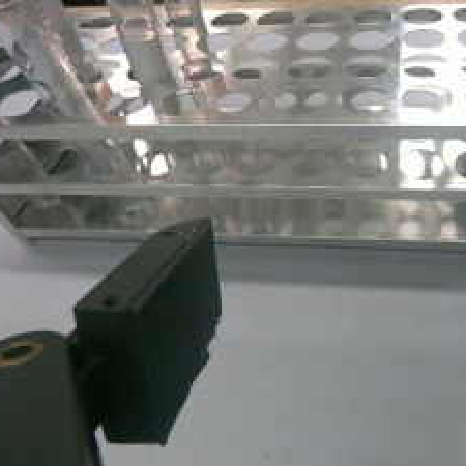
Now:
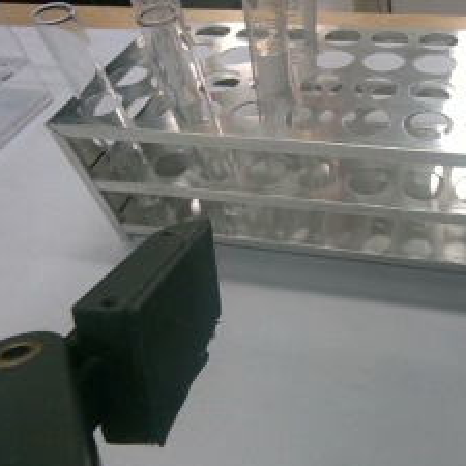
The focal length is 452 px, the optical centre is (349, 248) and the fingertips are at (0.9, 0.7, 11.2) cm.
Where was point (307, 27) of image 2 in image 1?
[195, 14]
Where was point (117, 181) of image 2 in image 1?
[4, 183]
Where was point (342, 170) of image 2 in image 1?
[257, 153]
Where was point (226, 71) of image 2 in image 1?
[107, 61]
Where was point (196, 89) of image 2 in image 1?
[71, 79]
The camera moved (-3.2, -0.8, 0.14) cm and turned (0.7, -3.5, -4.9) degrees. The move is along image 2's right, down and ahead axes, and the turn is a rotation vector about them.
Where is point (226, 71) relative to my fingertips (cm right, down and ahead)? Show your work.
Same point in image 1: (107, 61)
Lens distortion: small
With the camera's turn undone = (107, 61) rotated by (-0.7, 3.5, 4.9) degrees = (158, 55)
Disparity in x = 158 − 226 = -68 px
Pixels from centre = 158 − 349 = -191 px
Depth = (focal length × move right − pixels from centre × move ahead) / disparity = (452 × (-3.2) − (-191) × 0.14) / (-68) = (-1446.4 − (-26.74)) / (-68) = -1419.66 / (-68) = 20.9 cm
Right of the camera = (x − centre x) × depth / focal length = (226 − 349) × 20.9 / 452 = -5.7 cm
Down from the camera = (y − centre y) × depth / focal length = (71 − 248) × 20.9 / 452 = -8.2 cm
From the fingertips = (right, down, depth) − fingertips = (-5.7, -8.2, 20.9) − (0.9, 0.7, 11.2) = (-6.6, -8.9, 9.7) cm
Between the fingers? no
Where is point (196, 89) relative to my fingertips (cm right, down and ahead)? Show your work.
Same point in image 1: (71, 79)
Lens distortion: small
With the camera's turn undone = (71, 79) rotated by (-0.7, 3.5, 4.9) degrees = (123, 70)
Disparity in x = 123 − 196 = -73 px
Pixels from centre = 123 − 349 = -226 px
Depth = (focal length × move right − pixels from centre × move ahead) / disparity = (452 × (-3.2) − (-226) × 0.14) / (-73) = (-1446.4 − (-31.64)) / (-73) = -1414.76 / (-73) = 19.4 cm
Right of the camera = (x − centre x) × depth / focal length = (196 − 349) × 19.4 / 452 = -6.6 cm
Down from the camera = (y − centre y) × depth / focal length = (89 − 248) × 19.4 / 452 = -6.8 cm
From the fingertips = (right, down, depth) − fingertips = (-6.6, -6.8, 19.4) − (0.9, 0.7, 11.2) = (-7.5, -7.5, 8.2) cm
Between the fingers? no
